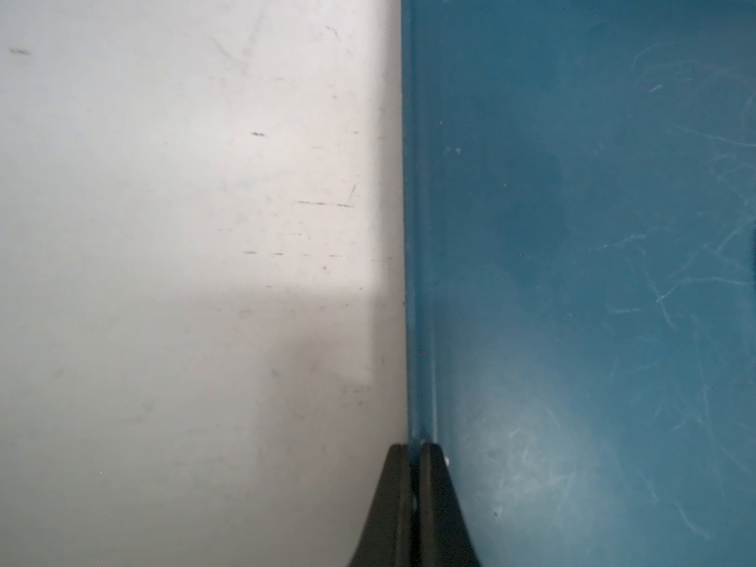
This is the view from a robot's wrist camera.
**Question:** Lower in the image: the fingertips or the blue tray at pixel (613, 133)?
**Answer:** the fingertips

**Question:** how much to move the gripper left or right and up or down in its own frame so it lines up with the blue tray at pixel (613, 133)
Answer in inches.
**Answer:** right 2.7 inches and up 3.1 inches

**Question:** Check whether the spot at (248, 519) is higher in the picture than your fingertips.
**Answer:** no

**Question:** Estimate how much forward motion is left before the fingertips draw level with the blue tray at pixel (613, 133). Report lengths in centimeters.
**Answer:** 6.0 centimeters

